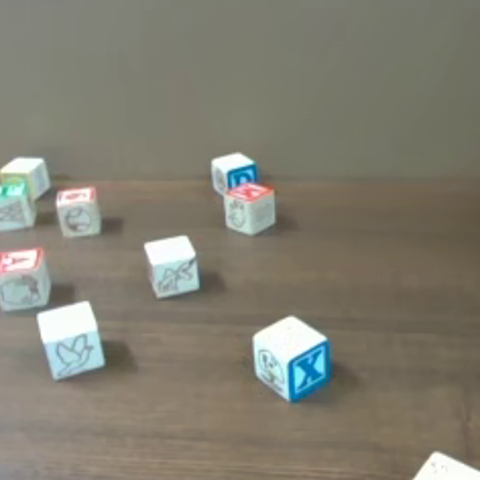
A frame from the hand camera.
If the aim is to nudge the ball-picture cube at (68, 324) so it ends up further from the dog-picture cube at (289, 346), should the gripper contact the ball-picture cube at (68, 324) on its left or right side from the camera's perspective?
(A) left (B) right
(B) right
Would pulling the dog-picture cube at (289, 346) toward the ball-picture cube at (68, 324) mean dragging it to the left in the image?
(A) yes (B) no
(A) yes
